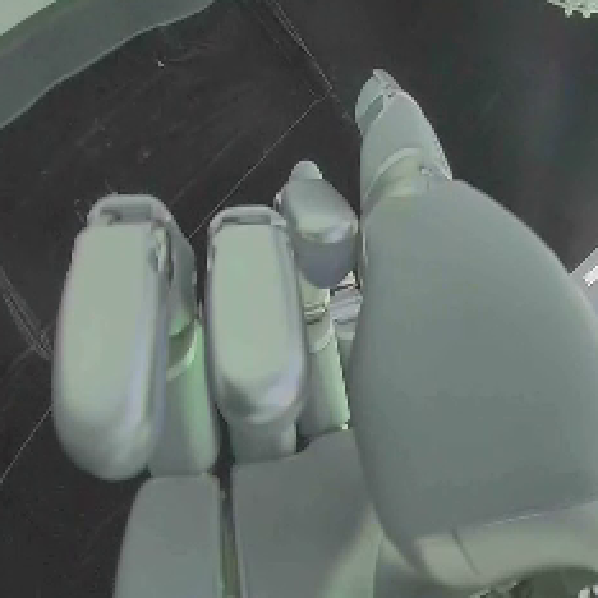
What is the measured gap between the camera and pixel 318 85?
0.969 meters

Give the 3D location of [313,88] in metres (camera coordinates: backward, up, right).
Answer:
(-0.960, 0.500, 0.022)

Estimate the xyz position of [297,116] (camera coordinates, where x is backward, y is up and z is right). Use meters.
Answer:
(-0.930, 0.408, -0.018)

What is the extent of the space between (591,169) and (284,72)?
3.117 feet

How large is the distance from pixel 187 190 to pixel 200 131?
11.9 cm

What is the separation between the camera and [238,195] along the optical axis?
32.88 inches

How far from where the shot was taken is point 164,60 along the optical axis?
73.8cm

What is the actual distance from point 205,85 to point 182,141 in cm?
13.4

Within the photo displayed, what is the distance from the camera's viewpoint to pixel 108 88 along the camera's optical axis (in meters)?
0.668

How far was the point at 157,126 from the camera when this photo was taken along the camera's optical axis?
2.416ft

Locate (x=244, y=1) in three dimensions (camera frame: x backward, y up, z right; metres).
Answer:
(-0.842, 0.653, -0.200)

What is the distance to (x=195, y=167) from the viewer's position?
2.573 feet

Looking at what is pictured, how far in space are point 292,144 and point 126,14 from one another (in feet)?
2.364

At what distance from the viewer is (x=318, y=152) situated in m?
0.954

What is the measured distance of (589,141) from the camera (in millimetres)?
670

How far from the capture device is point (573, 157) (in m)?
0.717
